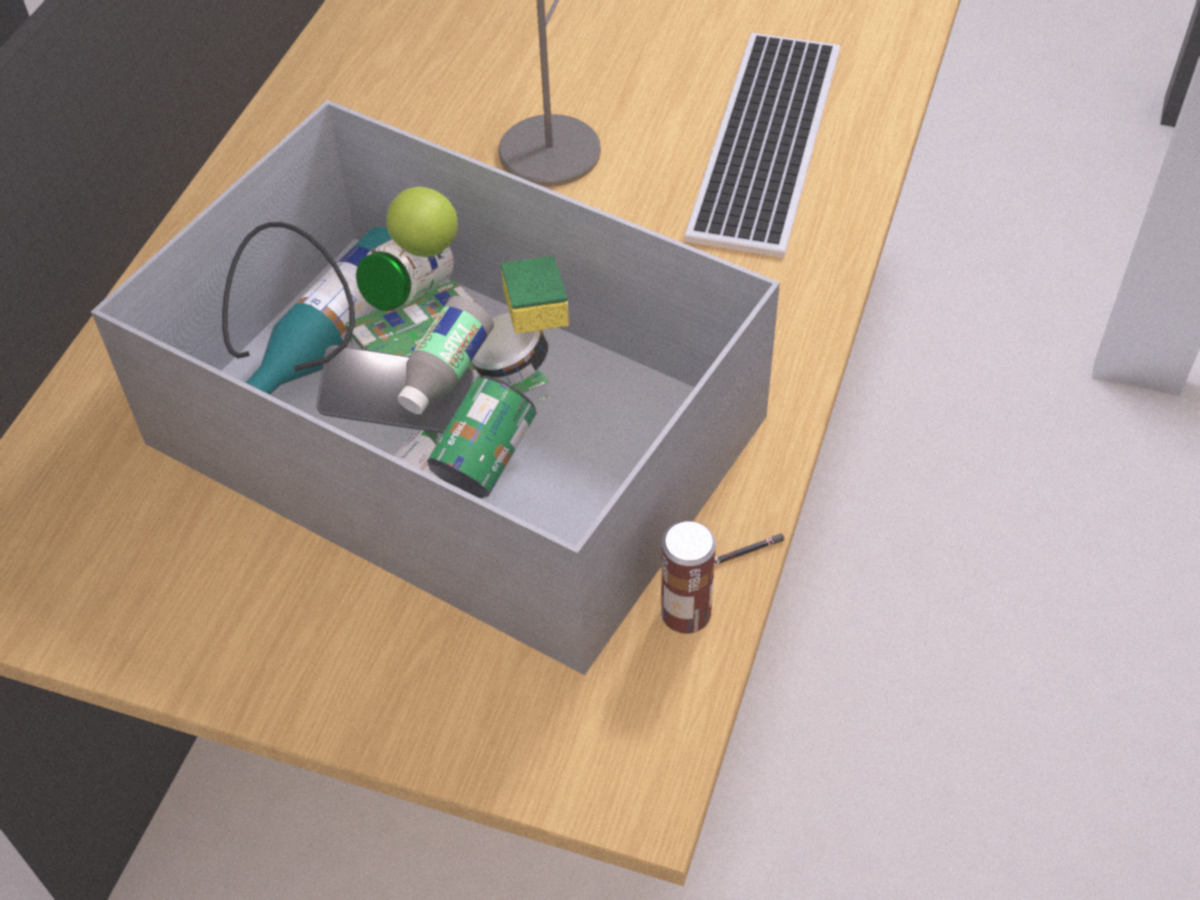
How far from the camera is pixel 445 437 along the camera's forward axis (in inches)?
61.76

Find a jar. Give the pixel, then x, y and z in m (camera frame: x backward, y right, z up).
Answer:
(400, 276), at (-1.719, -0.225, 0.196)

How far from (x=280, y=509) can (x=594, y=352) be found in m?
0.419

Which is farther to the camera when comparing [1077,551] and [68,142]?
[1077,551]

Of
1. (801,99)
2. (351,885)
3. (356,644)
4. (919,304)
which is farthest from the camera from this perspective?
(919,304)

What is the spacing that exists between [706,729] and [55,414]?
859 millimetres

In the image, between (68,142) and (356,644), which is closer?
(356,644)

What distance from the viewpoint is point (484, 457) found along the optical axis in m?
1.555

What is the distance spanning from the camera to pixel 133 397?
1688mm

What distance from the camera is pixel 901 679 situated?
2.519 m

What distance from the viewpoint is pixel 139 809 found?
7.687 ft

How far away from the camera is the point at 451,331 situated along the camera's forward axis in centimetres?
159.3

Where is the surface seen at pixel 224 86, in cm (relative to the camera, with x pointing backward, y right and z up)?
(-207.0, -51.0, 49.4)

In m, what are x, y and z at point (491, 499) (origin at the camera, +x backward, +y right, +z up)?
(-1.699, -0.121, -0.055)

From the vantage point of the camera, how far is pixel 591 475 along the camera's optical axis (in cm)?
171.7

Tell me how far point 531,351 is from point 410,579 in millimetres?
276

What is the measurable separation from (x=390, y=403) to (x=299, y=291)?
358mm

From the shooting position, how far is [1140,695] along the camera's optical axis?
249.1cm
